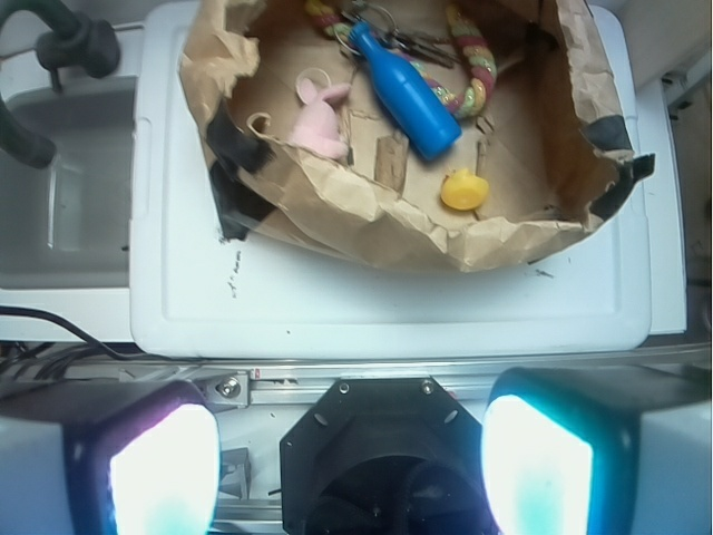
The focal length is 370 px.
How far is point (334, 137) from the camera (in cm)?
25.8
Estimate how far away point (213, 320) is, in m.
0.279
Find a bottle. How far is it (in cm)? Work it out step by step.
Position in the image: (404, 89)
Opposite edges: (354, 27), (446, 150)
Size in pixels = sqrt((446 - 354)^2 + (150 - 27)^2) = 154 px
Real size: about 11.1 cm
Distance = focal length * real size / size in pixels = 370 * 11.1 / 154 = 26.7 cm
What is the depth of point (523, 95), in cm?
27.8
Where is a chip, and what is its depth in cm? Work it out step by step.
Position in the image: (392, 161)
Opposite edges: (375, 160), (405, 164)
Size in pixels = sqrt((405 - 375)^2 + (164 - 160)^2) = 30 px
Real size: about 2.3 cm
Distance = focal length * real size / size in pixels = 370 * 2.3 / 30 = 28.4 cm
